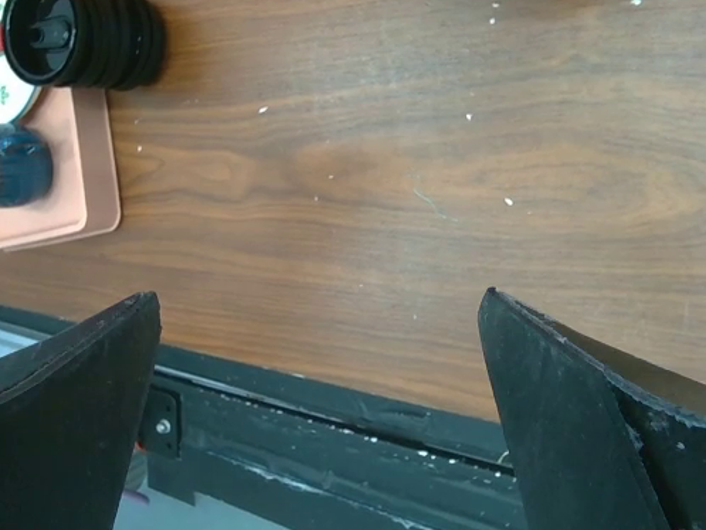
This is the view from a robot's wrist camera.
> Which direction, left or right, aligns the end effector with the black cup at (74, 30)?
Left.
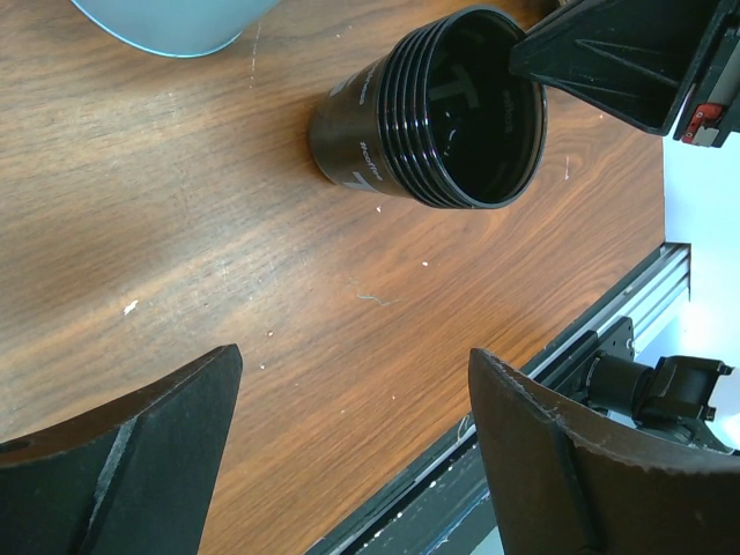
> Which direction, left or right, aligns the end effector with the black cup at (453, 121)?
Right.
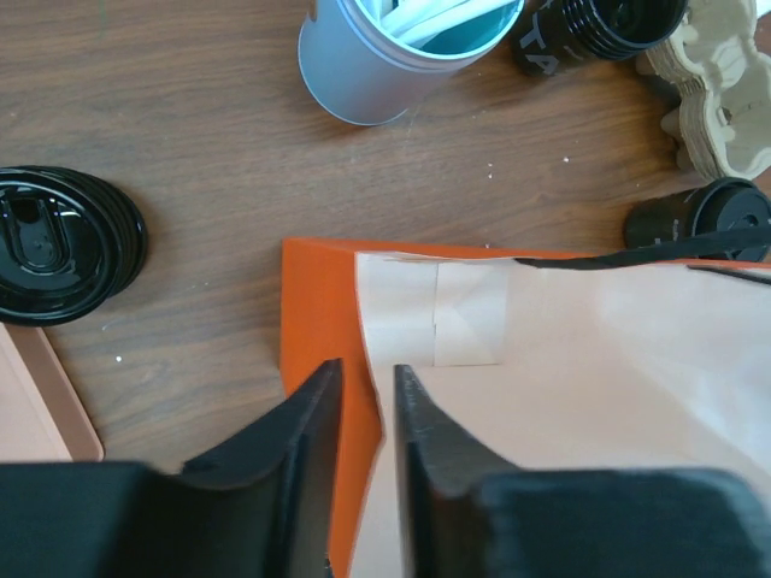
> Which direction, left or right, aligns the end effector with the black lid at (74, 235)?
Left.
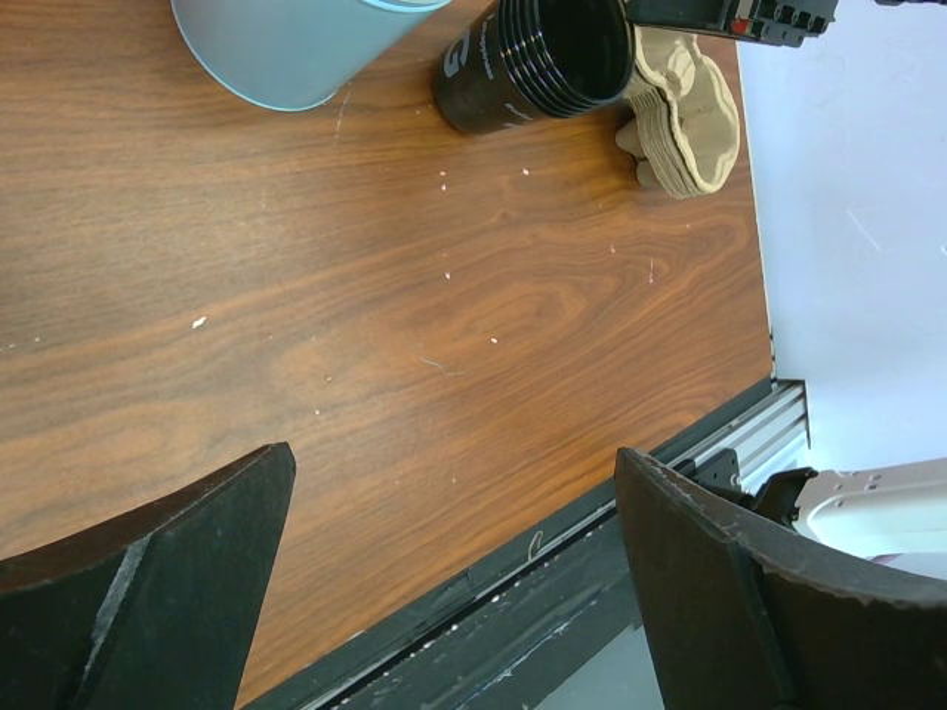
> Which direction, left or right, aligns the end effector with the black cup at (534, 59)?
Right.
